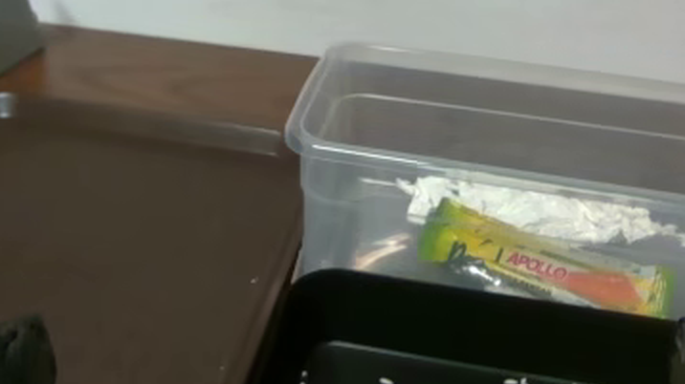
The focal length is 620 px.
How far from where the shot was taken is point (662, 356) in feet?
0.97

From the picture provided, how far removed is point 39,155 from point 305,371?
0.860 ft

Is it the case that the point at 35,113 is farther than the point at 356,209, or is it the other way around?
the point at 35,113

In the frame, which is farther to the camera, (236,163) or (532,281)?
(236,163)

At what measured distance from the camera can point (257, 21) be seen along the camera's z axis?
60.2 centimetres

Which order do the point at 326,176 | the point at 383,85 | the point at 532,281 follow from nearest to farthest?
1. the point at 326,176
2. the point at 532,281
3. the point at 383,85

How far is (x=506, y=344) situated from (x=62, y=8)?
56.6cm

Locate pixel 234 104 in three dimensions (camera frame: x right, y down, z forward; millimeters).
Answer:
(-91, -75, 524)

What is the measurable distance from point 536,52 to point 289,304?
0.38 meters

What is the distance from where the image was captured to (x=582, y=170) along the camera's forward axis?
1.328ft

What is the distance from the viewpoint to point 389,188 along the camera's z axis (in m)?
0.28

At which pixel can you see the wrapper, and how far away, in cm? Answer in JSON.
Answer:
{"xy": [557, 260], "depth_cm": 30.7}

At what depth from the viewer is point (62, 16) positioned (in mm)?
643

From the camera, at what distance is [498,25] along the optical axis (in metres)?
0.56

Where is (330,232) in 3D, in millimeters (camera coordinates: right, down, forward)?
(-6, 19, 308)

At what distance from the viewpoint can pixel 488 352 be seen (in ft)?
1.01

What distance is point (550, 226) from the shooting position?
0.958 ft

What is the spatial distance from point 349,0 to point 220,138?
0.663 ft
